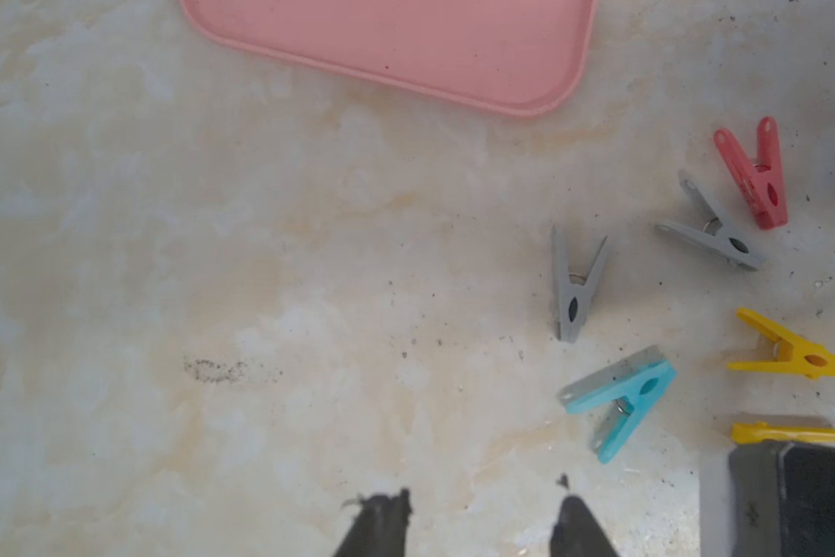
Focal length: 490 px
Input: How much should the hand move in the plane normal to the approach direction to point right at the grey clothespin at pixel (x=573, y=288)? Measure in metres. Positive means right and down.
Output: (+0.06, +0.05)
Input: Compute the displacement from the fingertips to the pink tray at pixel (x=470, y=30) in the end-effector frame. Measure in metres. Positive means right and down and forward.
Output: (+0.01, -0.06, +0.23)
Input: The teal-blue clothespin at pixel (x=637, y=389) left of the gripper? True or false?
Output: false
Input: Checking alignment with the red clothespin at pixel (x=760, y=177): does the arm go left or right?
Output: right
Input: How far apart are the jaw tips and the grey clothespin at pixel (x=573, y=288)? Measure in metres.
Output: 0.16
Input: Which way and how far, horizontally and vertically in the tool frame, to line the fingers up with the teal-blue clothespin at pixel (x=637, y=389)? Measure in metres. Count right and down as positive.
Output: (+0.09, +0.09)
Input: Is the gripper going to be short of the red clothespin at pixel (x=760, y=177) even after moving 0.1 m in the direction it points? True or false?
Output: true
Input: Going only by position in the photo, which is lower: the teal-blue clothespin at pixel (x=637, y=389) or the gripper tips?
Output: the gripper tips
